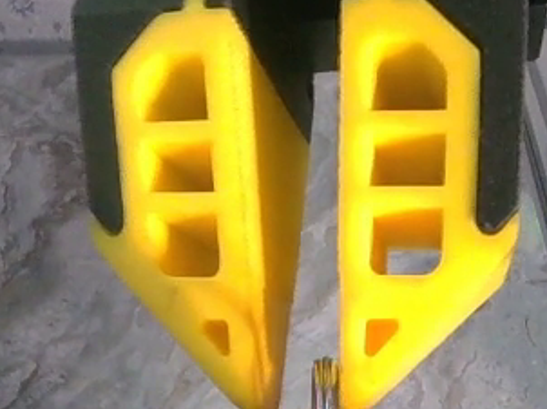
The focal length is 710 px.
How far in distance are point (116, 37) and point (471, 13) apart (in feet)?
0.173

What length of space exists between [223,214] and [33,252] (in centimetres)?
36.6

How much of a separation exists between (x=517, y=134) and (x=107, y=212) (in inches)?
2.44

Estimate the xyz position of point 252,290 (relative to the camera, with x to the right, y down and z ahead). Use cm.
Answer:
(-0.3, 1.3, 10.7)

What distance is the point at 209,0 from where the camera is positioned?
10.6 centimetres

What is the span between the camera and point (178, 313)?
0.360ft

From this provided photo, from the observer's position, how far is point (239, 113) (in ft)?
0.351

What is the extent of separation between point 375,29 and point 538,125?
0.452 metres

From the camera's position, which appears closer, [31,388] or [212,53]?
[212,53]

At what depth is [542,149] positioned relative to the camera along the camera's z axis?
485mm

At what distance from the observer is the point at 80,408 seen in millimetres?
346

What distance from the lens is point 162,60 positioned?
10.8 cm

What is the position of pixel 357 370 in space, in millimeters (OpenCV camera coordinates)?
(12, 24, 103)

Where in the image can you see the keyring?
[323,388]

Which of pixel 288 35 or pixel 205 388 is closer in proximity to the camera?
pixel 288 35

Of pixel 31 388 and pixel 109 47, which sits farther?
pixel 31 388

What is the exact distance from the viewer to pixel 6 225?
0.469 meters

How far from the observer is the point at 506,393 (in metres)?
0.331
